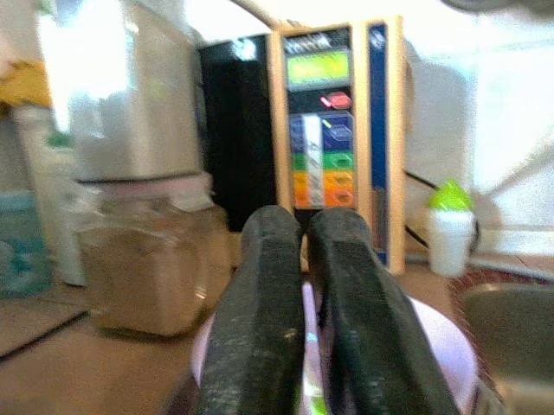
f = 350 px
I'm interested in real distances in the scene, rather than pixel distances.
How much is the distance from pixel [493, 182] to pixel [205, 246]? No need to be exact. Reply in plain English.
Straight-line distance, pixel [493, 182] to pixel [205, 246]: 15 in.
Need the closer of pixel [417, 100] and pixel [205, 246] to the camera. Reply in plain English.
Looking at pixel [417, 100] and pixel [205, 246], what sits nearer the lens is pixel [205, 246].
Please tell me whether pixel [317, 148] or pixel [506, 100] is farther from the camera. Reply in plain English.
Between pixel [317, 148] and pixel [506, 100], the greater distance from the camera belongs to pixel [506, 100].
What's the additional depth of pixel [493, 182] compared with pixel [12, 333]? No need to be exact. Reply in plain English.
Pixel [493, 182] sits deeper in the scene than pixel [12, 333], by 5 in.
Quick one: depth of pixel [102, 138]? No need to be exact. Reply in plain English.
Looking through the camera, pixel [102, 138] is about 11 in away.
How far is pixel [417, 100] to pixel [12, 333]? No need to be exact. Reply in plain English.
From pixel [417, 100] to pixel [12, 333] it is 22 in.
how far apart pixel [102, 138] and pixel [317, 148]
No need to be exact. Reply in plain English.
A straight line from pixel [102, 138] to pixel [317, 148] would be 8 in long.
